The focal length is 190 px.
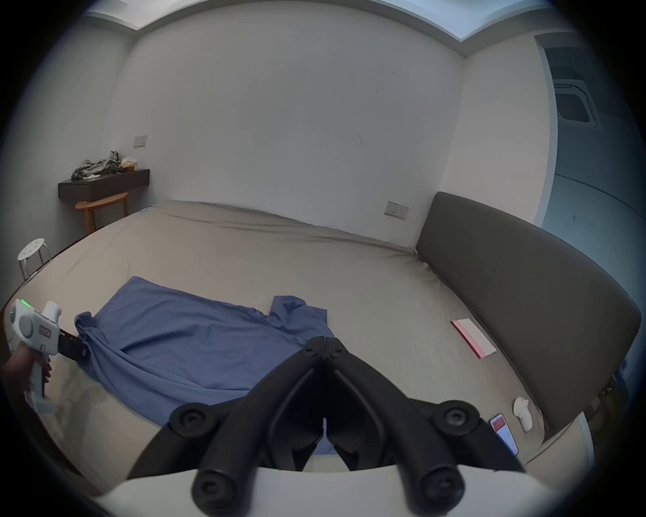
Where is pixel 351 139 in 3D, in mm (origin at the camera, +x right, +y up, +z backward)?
(187, 780, -1082)

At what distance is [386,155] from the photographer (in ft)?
3.717

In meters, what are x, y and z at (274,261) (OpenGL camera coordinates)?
(-0.192, -0.010, -0.751)

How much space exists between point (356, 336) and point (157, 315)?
1.759ft

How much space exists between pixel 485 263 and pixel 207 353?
111.3 centimetres

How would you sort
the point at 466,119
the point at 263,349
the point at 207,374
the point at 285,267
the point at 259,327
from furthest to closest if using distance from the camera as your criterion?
the point at 466,119, the point at 285,267, the point at 259,327, the point at 263,349, the point at 207,374

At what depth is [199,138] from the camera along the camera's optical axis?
0.999 meters

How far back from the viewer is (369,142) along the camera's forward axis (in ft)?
3.588

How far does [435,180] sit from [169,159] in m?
2.055

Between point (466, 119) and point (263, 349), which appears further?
point (466, 119)

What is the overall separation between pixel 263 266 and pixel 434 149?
4.582 ft

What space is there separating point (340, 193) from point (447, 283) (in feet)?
2.931

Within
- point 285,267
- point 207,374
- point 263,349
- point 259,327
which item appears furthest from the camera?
point 285,267

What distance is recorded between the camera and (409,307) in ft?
2.238

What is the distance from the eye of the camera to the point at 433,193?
1250 mm

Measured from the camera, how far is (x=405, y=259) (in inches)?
46.24

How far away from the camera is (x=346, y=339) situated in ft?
1.572

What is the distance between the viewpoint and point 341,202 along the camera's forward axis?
1.271 m

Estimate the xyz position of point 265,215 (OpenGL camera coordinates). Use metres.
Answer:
(-0.380, 0.289, -1.214)

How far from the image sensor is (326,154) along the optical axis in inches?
44.37

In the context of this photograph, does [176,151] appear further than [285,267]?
Yes

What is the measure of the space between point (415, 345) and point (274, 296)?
0.457 metres

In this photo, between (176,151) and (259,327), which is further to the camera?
(176,151)
